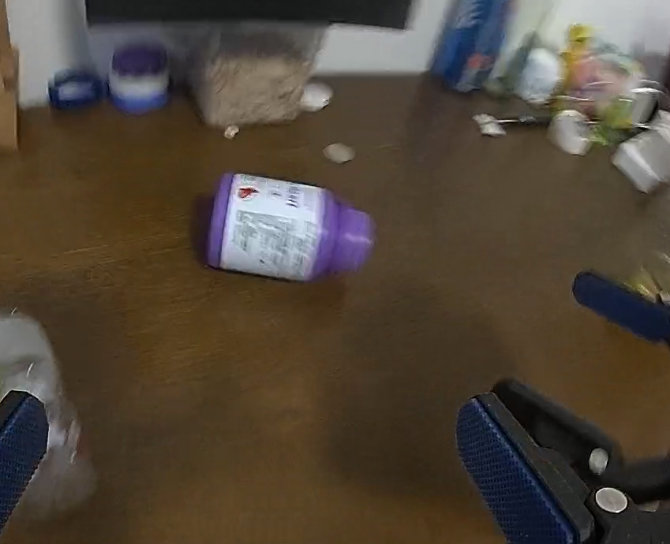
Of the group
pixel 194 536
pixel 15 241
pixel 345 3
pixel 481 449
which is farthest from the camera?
pixel 345 3

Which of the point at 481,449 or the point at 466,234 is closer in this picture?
the point at 481,449

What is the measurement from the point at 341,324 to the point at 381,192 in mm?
146

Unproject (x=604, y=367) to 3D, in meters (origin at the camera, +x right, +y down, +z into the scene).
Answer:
(0.233, 0.081, 0.365)

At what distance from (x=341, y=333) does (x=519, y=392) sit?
0.16 metres

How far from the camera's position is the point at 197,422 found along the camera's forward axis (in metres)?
0.25

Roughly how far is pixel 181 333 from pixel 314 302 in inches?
3.59

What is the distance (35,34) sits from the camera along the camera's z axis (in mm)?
344

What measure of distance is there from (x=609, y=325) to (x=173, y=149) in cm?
42.3

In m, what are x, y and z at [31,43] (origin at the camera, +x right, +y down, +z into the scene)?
(-0.273, -0.214, 0.349)

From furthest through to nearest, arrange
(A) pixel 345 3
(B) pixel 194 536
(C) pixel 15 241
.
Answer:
(A) pixel 345 3 > (C) pixel 15 241 > (B) pixel 194 536

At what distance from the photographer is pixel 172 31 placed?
1.352ft

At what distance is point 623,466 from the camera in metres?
0.14

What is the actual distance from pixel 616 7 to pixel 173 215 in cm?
79.2

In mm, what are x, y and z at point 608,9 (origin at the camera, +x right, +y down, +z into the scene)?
(482, -422, 634)

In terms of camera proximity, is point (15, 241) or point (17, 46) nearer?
point (15, 241)

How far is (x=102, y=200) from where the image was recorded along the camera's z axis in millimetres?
333

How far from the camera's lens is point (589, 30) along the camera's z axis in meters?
0.62

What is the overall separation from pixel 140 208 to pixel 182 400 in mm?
156

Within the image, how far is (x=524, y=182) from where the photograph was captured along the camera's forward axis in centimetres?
49.9

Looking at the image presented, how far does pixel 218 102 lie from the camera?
1.306 ft

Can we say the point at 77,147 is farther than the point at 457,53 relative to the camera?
No

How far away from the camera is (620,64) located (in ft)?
1.95
